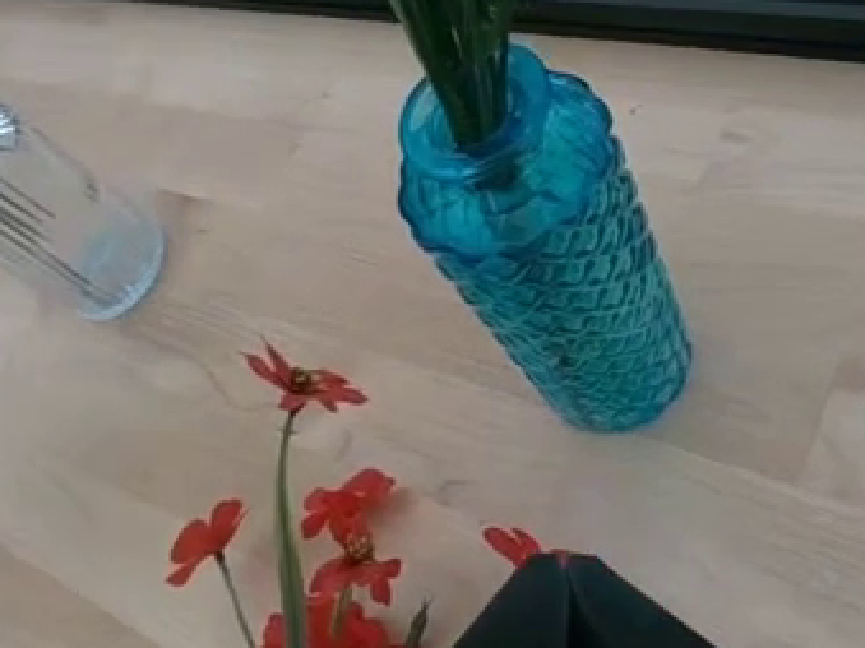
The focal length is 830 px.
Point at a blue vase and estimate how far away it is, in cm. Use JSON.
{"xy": [521, 210], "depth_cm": 17.9}
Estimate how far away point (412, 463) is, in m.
0.310
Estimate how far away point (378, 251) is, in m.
0.351
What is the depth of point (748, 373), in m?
0.273
